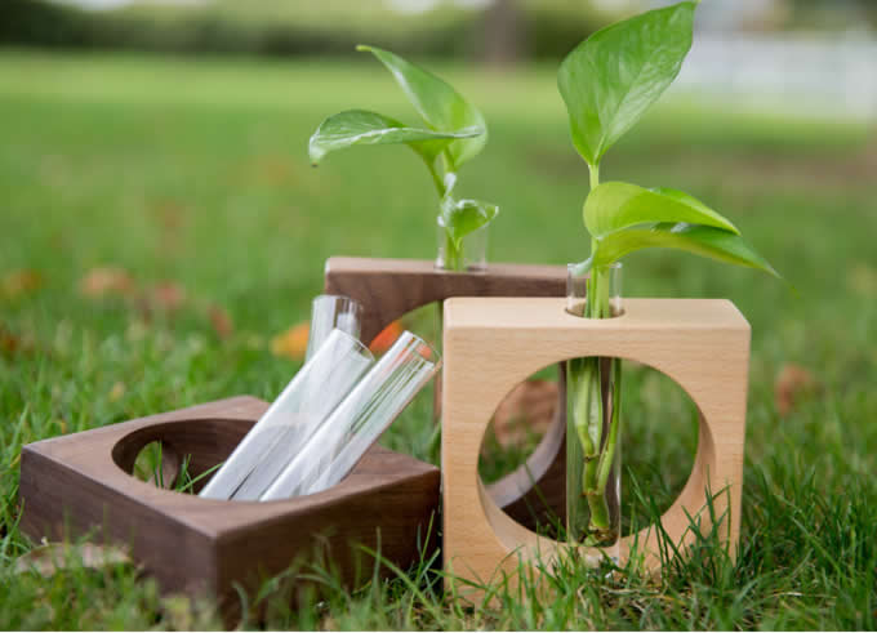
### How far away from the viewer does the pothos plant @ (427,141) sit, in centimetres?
49.3

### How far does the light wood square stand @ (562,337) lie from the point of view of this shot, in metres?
0.447

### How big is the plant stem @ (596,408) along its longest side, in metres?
0.128

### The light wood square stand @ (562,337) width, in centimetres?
10.6

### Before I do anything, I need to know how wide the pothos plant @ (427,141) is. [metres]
0.079

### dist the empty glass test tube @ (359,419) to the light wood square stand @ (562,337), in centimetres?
7.5

